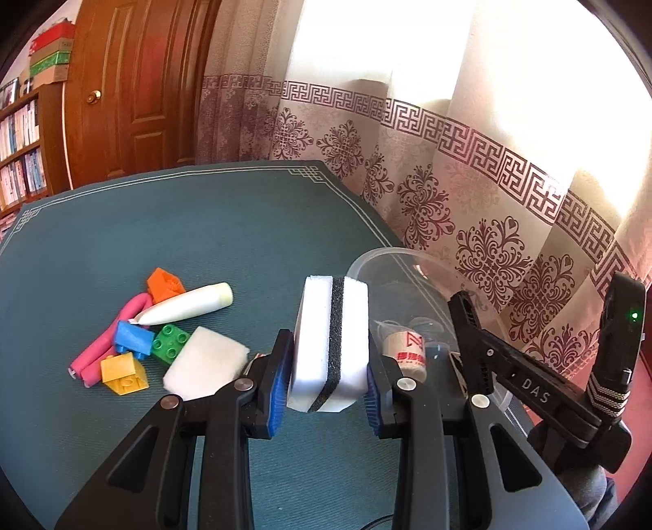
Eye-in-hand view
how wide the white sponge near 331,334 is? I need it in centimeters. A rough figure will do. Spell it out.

Three centimetres.

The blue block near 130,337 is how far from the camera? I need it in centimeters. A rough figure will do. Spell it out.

Fourteen centimetres.

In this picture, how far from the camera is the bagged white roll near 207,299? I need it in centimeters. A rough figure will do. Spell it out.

Twenty-one centimetres.

